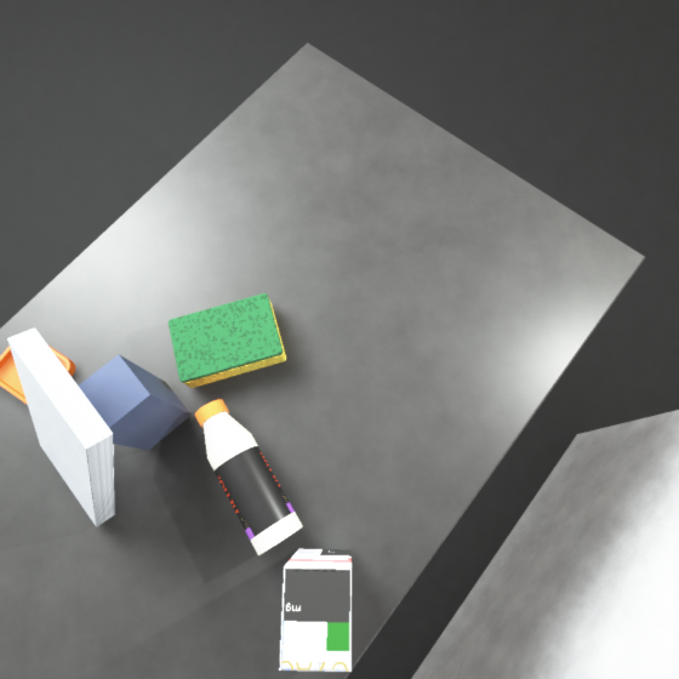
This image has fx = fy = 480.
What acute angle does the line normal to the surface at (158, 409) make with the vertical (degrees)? 90°
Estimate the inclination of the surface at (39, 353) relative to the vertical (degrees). 61°
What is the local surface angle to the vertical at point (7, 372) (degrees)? 89°
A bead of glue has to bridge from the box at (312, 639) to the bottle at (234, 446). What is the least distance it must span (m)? 0.015 meters
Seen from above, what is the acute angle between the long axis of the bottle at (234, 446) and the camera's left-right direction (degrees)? 58°
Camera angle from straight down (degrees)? 17°
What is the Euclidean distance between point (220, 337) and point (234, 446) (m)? 0.113 meters
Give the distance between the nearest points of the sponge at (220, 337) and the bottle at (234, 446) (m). 0.027 meters
